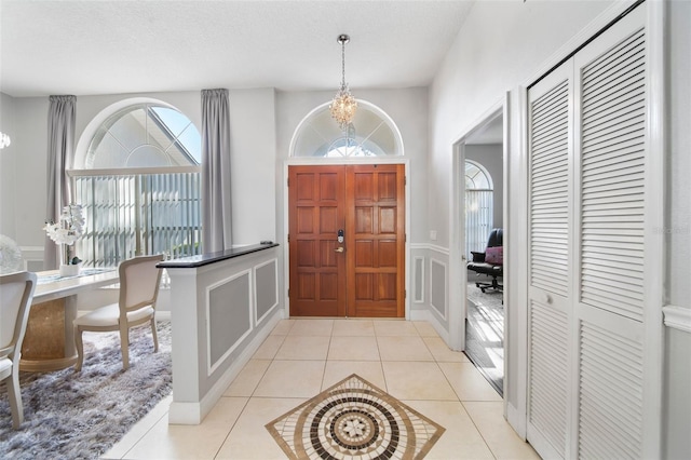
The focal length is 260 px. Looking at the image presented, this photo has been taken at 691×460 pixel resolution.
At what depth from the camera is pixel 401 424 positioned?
1.72m

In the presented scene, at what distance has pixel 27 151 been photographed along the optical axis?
12.6ft

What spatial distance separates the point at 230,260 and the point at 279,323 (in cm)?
164

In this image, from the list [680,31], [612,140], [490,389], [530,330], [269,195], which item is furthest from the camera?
[269,195]

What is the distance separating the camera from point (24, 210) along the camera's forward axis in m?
3.83

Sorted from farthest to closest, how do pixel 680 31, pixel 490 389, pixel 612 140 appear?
pixel 490 389 > pixel 612 140 > pixel 680 31

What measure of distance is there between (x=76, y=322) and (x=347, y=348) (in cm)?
249

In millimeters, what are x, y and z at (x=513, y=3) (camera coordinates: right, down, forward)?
(1077, -1451, 1677)

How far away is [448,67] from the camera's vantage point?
2.88 meters

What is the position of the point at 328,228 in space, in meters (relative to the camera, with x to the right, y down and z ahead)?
(-0.24, -0.02, 3.69)

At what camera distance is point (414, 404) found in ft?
6.26

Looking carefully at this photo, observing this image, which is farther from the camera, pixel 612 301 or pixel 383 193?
pixel 383 193

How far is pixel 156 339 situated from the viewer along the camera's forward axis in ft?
8.75

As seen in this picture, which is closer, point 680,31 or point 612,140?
point 680,31

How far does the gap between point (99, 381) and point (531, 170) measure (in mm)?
3630

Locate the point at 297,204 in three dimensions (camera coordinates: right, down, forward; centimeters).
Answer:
(-68, -36, 371)

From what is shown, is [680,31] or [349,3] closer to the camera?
[680,31]

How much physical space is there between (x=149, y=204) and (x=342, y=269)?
3026 millimetres

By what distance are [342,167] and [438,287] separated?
2024 mm

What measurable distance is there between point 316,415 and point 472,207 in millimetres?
5514

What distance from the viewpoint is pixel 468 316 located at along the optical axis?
369 centimetres

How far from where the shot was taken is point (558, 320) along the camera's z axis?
54.2 inches

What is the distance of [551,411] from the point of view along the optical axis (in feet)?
4.63
